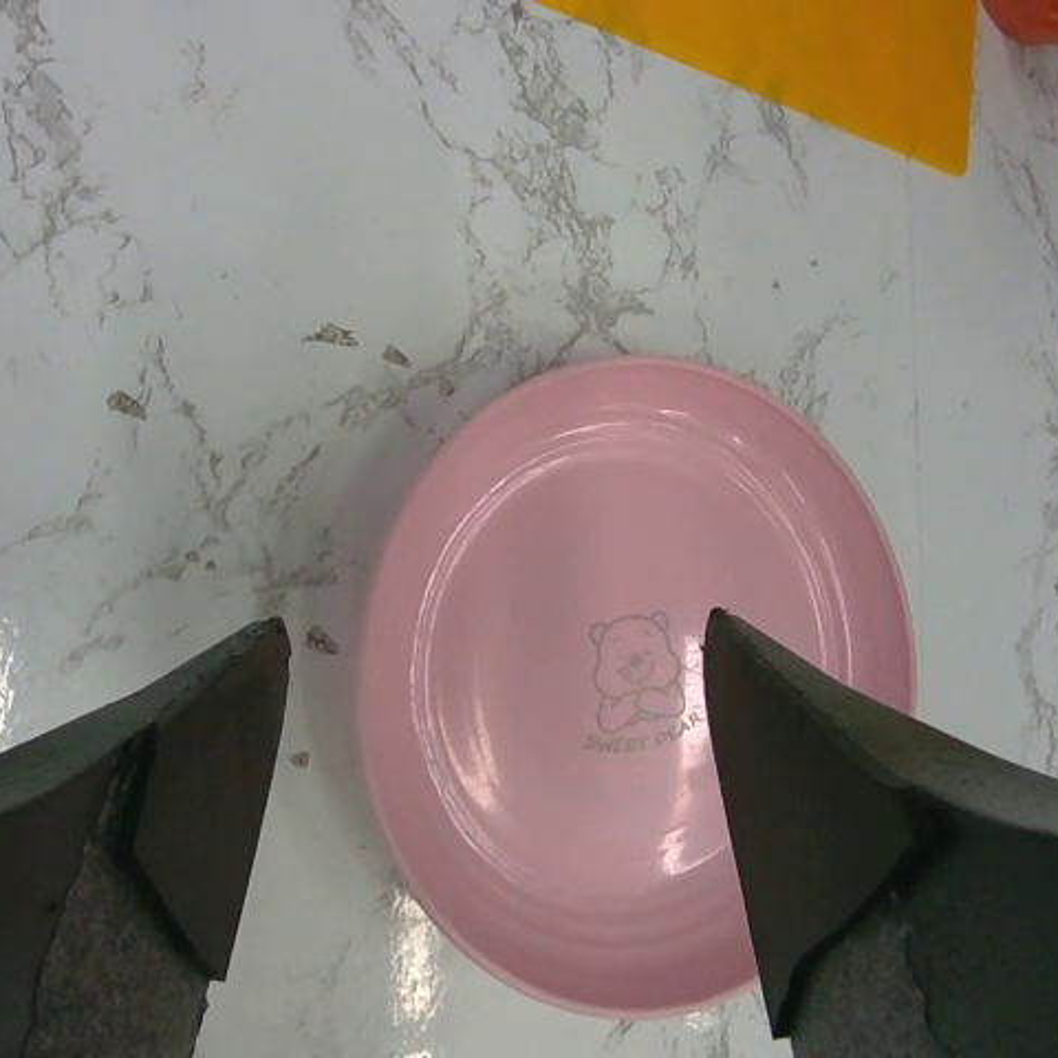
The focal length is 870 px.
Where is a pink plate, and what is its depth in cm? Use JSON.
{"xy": [633, 494], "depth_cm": 29.4}
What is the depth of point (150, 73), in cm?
24.7
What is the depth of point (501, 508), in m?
0.28
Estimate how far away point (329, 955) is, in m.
0.24
